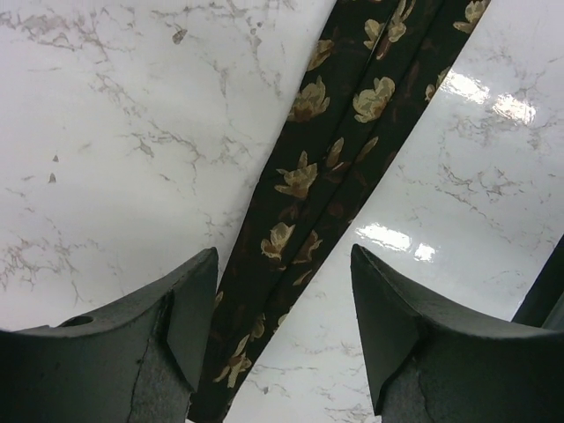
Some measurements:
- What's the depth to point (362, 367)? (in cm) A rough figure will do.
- approx. 25 cm
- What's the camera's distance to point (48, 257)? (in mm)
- approx. 238 mm
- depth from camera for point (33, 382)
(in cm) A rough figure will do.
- approx. 5 cm
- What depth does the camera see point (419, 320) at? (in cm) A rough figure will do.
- approx. 8 cm
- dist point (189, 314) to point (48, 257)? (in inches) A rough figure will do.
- approx. 7 in
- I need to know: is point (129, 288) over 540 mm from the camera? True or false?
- false
